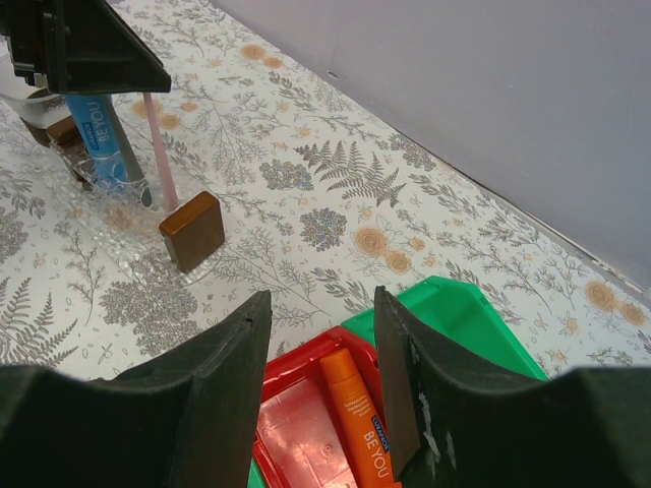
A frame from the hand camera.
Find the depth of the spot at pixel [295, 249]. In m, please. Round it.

0.46 metres.

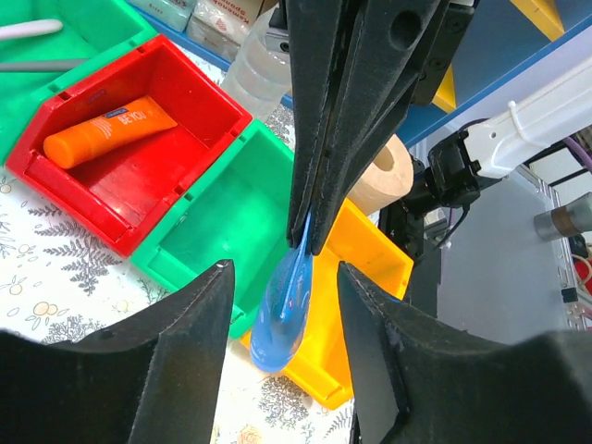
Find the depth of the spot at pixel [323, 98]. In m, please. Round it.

0.11 metres.

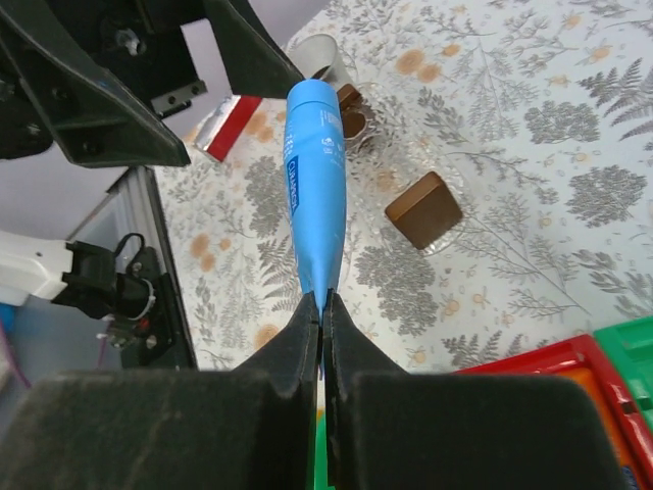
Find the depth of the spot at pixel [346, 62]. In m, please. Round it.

0.60 metres.

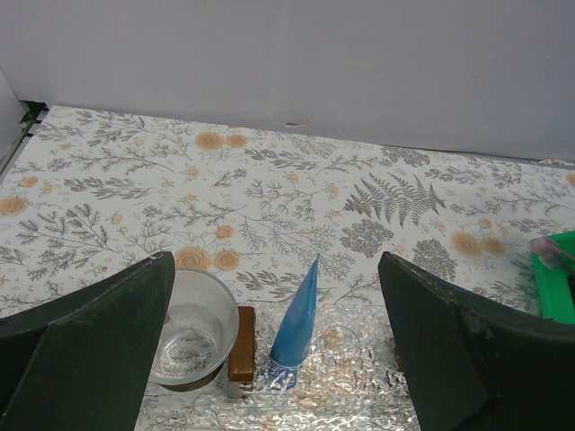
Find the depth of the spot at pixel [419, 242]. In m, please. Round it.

0.46 metres.

